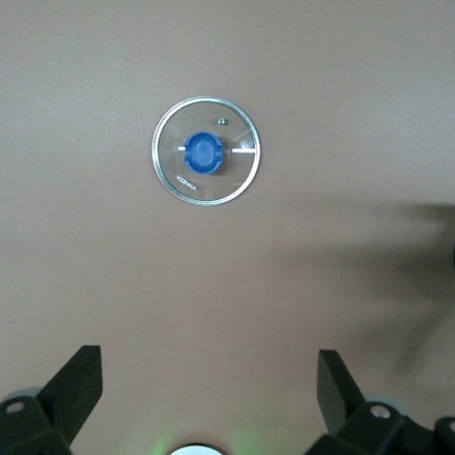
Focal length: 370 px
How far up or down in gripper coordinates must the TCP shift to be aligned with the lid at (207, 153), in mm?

up: 143 mm

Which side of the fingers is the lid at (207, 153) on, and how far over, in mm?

left: 29 mm

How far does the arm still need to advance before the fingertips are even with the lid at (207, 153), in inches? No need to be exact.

~15 in

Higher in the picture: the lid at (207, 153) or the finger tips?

the lid at (207, 153)

